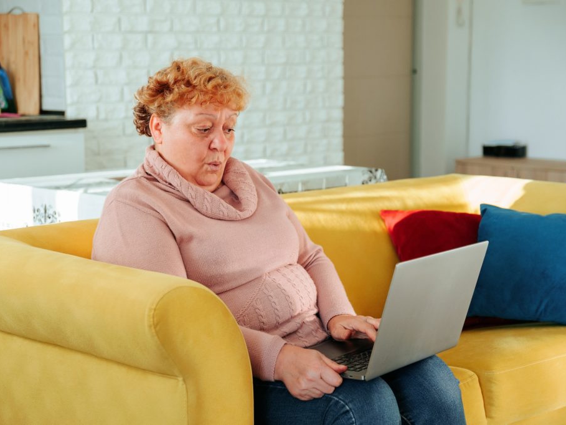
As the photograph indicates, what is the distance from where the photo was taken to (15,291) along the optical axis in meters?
1.76

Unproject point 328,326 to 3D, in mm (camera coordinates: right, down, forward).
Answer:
(109, 272, 2070)

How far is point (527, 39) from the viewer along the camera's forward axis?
679 centimetres

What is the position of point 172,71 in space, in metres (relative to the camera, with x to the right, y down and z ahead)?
(-0.26, -0.33, 2.00)

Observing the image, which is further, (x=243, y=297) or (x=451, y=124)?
(x=451, y=124)

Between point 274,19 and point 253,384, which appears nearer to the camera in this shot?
point 253,384

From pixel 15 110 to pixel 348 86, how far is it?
300cm

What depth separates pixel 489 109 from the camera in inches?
279

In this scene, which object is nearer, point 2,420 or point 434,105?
point 2,420

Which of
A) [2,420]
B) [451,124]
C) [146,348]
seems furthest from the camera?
[451,124]

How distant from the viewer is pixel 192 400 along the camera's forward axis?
1.57m

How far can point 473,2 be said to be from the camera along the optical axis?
275 inches

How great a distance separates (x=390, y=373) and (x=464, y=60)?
5.51m

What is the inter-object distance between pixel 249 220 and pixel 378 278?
2.82 feet

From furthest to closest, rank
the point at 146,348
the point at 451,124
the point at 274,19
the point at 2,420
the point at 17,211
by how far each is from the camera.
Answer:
the point at 451,124 > the point at 274,19 > the point at 17,211 > the point at 2,420 > the point at 146,348

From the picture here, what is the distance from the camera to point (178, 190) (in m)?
1.96

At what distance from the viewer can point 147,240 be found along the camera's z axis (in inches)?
71.5

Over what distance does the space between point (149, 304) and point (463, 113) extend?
19.6 feet

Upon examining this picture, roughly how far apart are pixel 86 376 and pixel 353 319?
631 mm

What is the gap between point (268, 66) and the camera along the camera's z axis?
210 inches

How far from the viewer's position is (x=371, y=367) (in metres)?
1.67

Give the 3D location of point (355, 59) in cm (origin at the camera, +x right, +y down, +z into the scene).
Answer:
(58, -122, 691)

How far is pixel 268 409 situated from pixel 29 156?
9.07 feet
